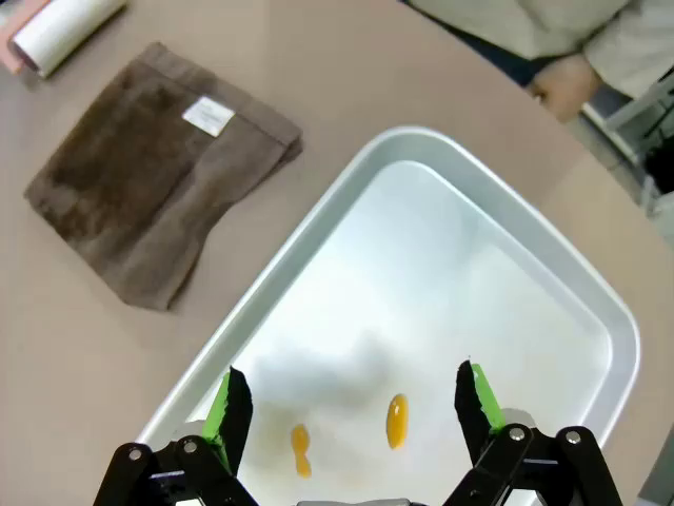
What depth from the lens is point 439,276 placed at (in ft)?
0.87

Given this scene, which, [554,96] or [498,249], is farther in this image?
[554,96]

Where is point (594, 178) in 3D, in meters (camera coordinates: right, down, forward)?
(0.247, -0.079, 0.306)

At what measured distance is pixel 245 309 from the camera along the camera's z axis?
0.725 feet

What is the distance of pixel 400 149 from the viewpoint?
264mm

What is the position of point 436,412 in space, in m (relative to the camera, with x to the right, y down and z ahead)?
(0.069, 0.105, 0.247)

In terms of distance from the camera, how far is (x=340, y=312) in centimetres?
25.0

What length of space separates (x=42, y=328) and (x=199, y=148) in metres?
0.18

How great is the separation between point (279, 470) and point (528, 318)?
0.693ft

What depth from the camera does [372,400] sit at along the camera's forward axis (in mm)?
243

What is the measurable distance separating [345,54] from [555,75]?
0.25 m

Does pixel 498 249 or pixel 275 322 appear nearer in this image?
pixel 275 322

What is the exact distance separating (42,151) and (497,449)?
0.35 metres

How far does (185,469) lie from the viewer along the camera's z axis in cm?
8.4

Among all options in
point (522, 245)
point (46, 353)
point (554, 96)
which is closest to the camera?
point (46, 353)

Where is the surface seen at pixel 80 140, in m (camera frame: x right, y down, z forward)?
(-0.195, -0.091, 0.237)

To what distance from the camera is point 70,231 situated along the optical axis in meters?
0.23

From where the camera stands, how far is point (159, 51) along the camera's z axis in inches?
10.06

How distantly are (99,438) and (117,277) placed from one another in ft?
0.38

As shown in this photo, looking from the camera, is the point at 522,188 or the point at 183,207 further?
the point at 522,188

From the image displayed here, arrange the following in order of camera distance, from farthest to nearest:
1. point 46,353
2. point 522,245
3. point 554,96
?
point 554,96, point 522,245, point 46,353

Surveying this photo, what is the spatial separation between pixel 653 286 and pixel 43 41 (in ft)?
2.00

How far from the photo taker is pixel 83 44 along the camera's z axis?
0.860 ft
